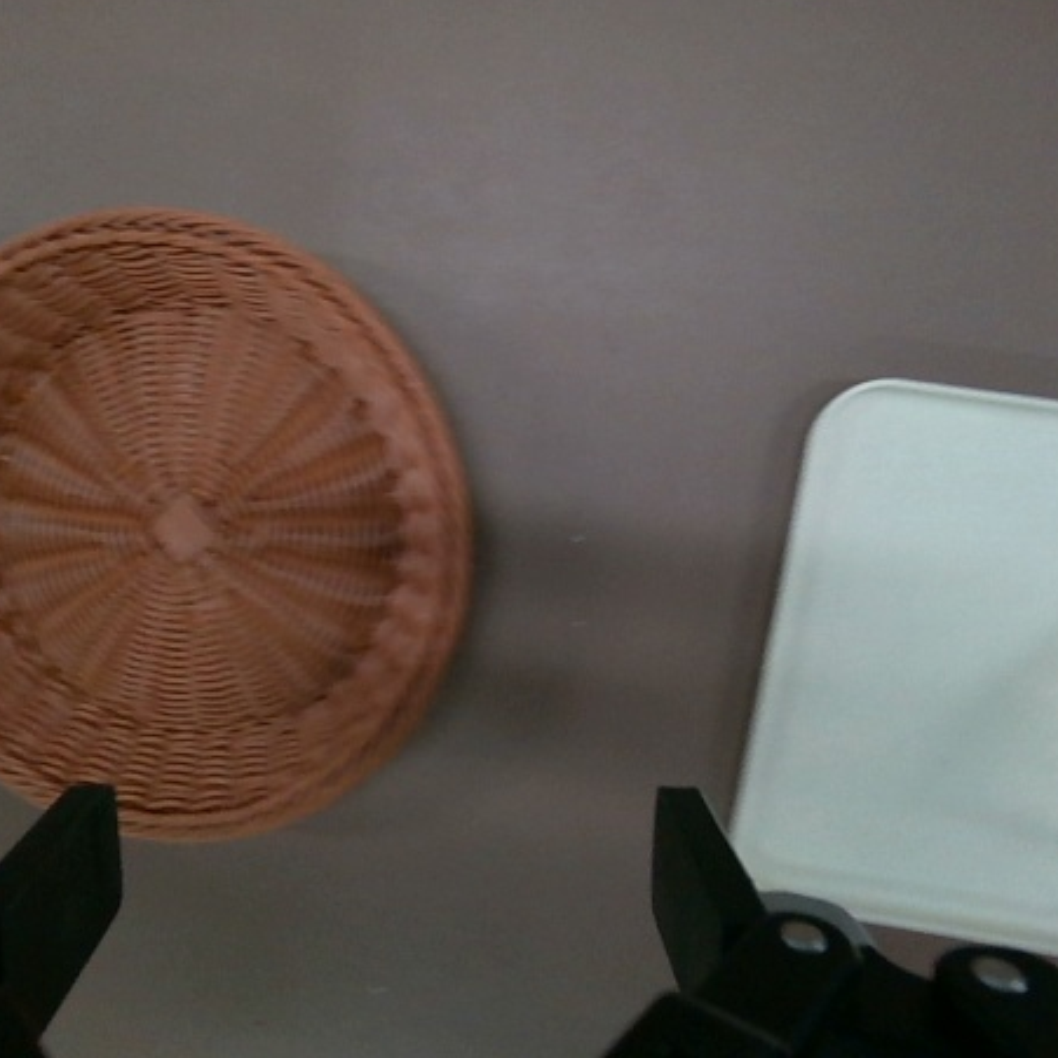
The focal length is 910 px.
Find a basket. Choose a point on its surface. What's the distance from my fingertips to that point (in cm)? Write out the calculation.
Where the fingertips would meet: pixel (394, 798), depth ~ 16.3 cm
Basket: pixel (165, 507), depth ~ 45.3 cm
Forward = object depth - fingertip depth = 45.3 - 16.3 = 29.0 cm
Right of the fingertips ~ -13.5 cm
Down from the fingertips ~ -5.2 cm
Distance = sqrt(forward**2 + right**2 + down**2) = sqrt(29.0**2 + (-13.5)**2 + (-5.2)**2) = 32.4 cm
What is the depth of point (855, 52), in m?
0.40
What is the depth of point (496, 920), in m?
0.48
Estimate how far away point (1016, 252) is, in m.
0.41
